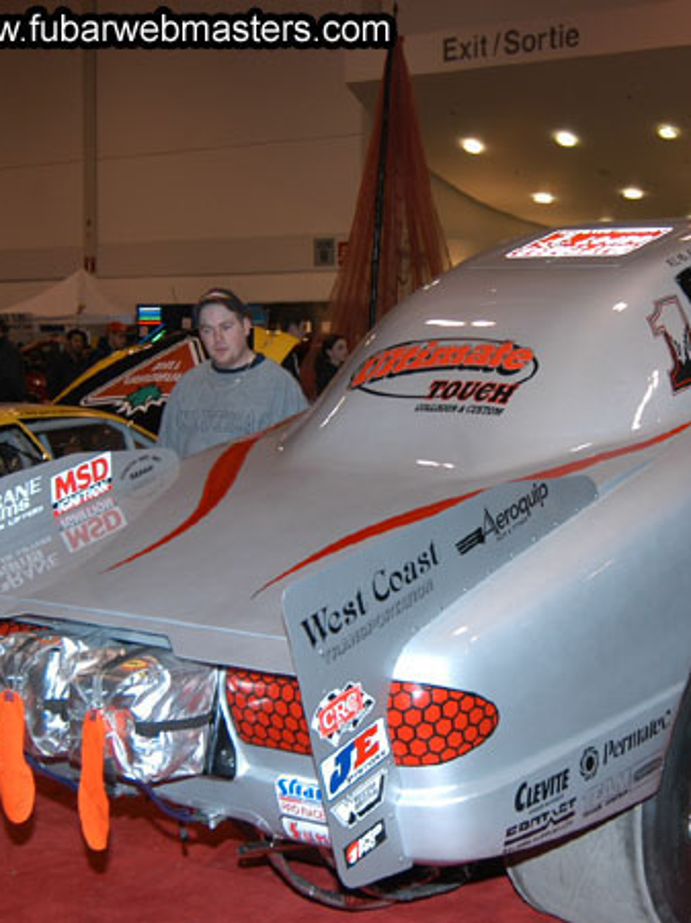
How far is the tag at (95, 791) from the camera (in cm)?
352.0
